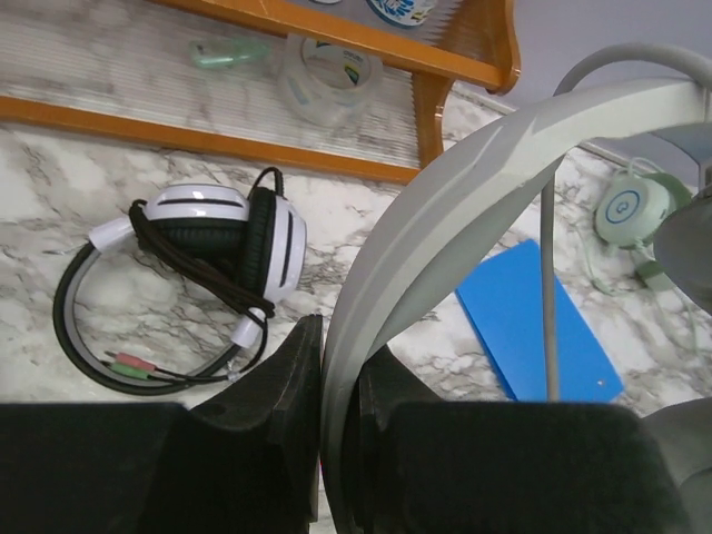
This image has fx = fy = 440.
- Point (508,382) vs point (280,199): how much deeper into the scene is the first?
- 13.5 cm
- Need the closer of point (497,180) and point (40,322) to the camera.
- point (497,180)
- How far is point (72,226) from point (131,43)?
- 20.7 cm
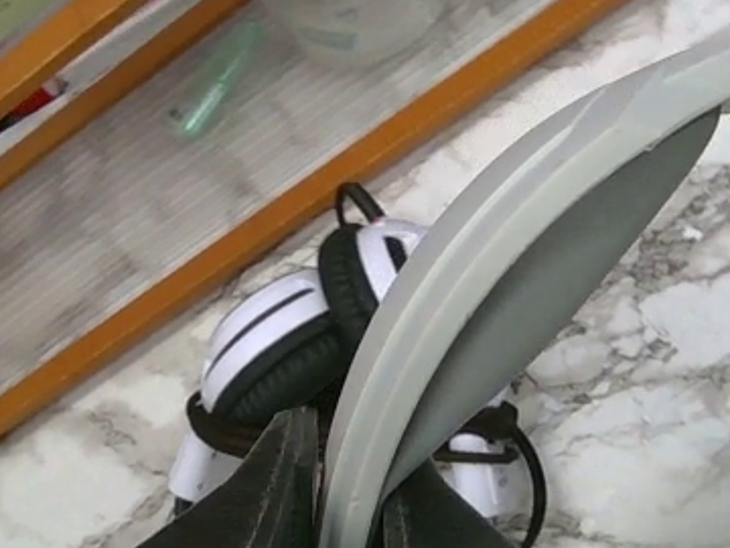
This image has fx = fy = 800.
- Need the closer of point (313,301) and point (368,433) to the camera.
- point (368,433)
- How far is point (368,433) from point (716,492)?
- 27.9 cm
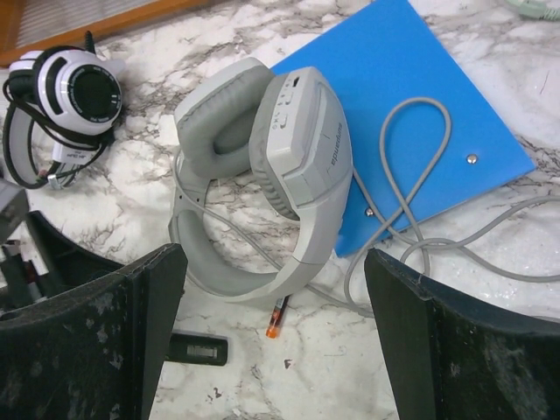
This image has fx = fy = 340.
- Need the closer of point (26,101) and point (236,302) to the camera.
- point (236,302)
- How far is point (26,101) from point (142,381)?
- 45.3 cm
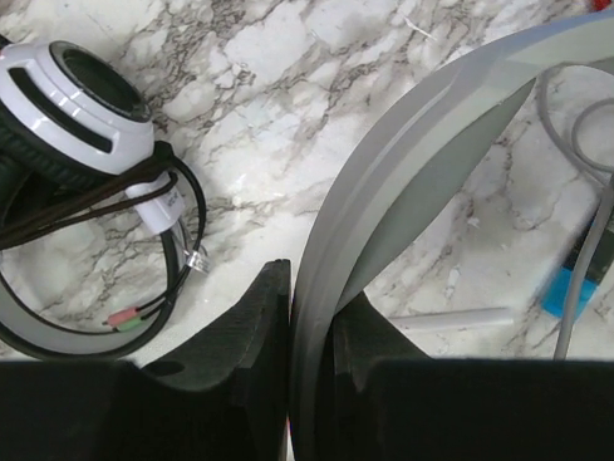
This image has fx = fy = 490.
- How far is point (544,67) from point (471,279)?
- 26.5 cm
